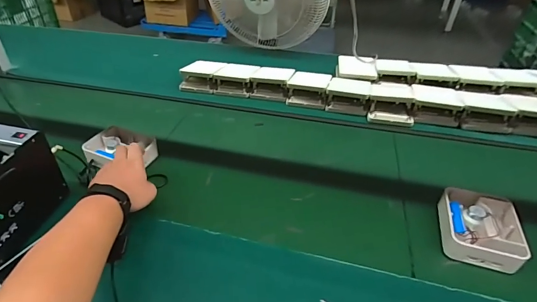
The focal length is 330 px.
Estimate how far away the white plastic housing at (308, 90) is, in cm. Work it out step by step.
Endpoints: (287, 84), (326, 89)
True size ~ 10.7 cm
Apparent size = sqrt((326 - 287)**2 + (89 - 84)**2) = 39 px
Depth = focal length * true size / apparent size = 330 * 10.7 / 39 = 90.5 cm
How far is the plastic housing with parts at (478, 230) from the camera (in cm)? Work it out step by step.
Endpoints: (440, 233), (524, 234)
True size ~ 13.4 cm
Apparent size = sqrt((524 - 440)**2 + (234 - 233)**2) = 84 px
Depth = focal length * true size / apparent size = 330 * 13.4 / 84 = 52.6 cm
